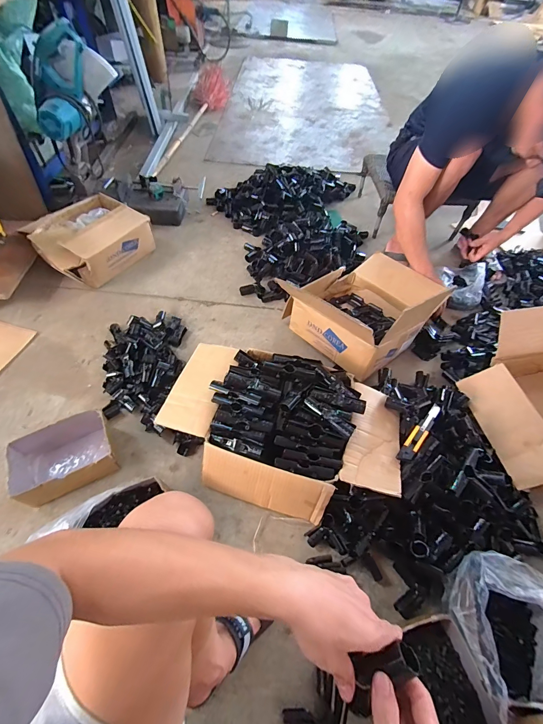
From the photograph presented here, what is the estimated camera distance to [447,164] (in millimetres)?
1008

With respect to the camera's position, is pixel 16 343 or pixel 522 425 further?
pixel 16 343

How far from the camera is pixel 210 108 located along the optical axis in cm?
228.5

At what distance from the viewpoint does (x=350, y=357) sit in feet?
3.114

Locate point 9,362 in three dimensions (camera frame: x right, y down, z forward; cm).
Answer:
(-80.6, 0.2, 98.2)

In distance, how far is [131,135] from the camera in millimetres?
1984

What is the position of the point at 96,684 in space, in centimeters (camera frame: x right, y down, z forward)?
(-18.5, 34.1, 33.7)

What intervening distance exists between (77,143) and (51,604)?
1635mm

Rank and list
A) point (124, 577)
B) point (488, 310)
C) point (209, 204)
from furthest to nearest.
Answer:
1. point (209, 204)
2. point (488, 310)
3. point (124, 577)

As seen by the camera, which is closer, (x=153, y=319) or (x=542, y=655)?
(x=542, y=655)

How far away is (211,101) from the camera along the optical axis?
89.34 inches

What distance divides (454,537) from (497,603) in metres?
0.136

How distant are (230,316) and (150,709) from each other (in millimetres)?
968

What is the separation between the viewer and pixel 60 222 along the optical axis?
1216 mm

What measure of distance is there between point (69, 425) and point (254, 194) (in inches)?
49.37

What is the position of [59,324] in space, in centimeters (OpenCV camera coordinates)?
(-72.1, -12.8, 108.2)

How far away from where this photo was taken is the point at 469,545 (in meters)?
0.671

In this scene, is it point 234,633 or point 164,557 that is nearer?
point 164,557

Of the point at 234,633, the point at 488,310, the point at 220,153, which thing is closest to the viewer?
the point at 234,633

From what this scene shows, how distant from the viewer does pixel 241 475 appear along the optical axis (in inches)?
28.77

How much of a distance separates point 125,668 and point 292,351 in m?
0.858

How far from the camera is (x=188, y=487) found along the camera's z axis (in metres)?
0.793

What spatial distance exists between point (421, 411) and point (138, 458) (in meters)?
0.751
